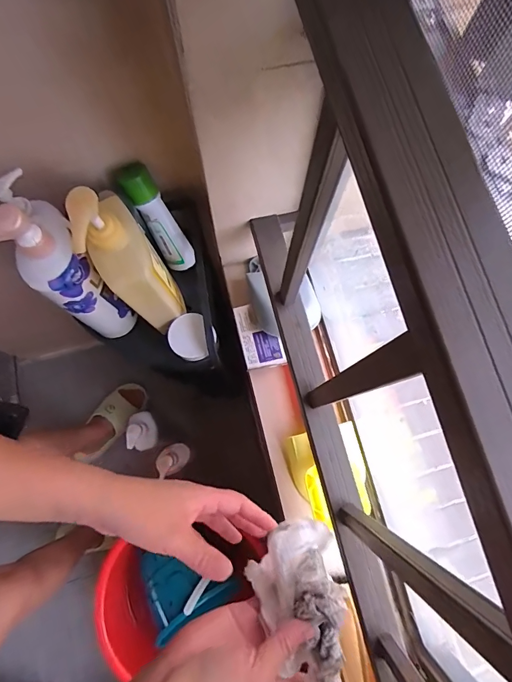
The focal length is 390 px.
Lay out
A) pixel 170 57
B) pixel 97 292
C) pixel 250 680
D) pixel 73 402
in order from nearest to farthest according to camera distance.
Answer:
pixel 250 680 < pixel 170 57 < pixel 97 292 < pixel 73 402

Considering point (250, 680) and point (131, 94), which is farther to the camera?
point (131, 94)

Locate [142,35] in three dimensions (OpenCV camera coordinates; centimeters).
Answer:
(-10.6, -28.5, 36.4)

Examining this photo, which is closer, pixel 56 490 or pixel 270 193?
pixel 56 490

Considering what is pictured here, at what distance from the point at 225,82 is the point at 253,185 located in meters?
0.135

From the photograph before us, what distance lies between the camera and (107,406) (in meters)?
1.129

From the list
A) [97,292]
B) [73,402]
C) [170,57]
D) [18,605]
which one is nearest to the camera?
[170,57]

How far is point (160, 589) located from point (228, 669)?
1.698 feet

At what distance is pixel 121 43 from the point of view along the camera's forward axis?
0.359 m

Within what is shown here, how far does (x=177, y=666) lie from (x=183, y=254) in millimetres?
508

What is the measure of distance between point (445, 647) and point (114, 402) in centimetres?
93.9

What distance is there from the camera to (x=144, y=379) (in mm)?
1222

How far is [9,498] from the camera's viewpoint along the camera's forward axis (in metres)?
0.302

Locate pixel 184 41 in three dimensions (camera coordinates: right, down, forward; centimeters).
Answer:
(-5.2, -21.8, 28.5)

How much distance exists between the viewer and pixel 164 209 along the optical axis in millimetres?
560

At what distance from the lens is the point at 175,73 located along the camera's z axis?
0.455 metres

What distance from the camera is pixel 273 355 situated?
1.860ft

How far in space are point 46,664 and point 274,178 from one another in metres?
1.314

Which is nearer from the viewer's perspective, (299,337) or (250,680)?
(250,680)

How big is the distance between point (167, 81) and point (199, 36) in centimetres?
20.4

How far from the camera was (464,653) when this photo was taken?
1.782 ft

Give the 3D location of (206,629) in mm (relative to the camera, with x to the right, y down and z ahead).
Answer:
(-40, 235, 317)

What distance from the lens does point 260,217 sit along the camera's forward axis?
0.514m
